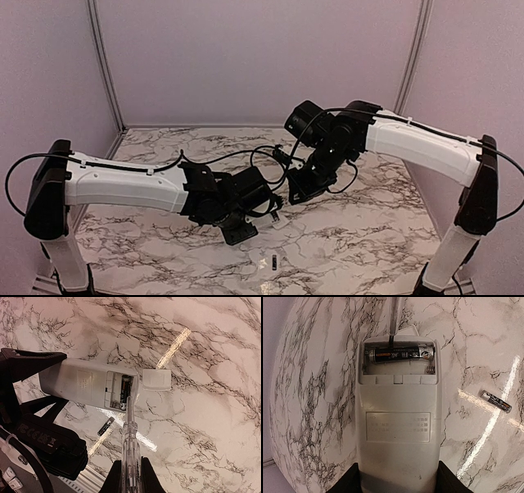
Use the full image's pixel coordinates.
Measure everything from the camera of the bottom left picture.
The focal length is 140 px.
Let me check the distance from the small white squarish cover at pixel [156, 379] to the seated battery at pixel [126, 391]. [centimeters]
Close to 9.6 centimeters.
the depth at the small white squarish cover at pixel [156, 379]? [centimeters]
Around 23.4 centimeters.
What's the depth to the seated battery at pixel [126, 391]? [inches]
It's about 6.1 inches away.
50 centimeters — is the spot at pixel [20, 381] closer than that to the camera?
Yes
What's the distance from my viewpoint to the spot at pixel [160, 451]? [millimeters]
Depth: 254 millimeters.
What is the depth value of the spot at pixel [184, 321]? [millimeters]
It's roughly 210 millimeters from the lens.
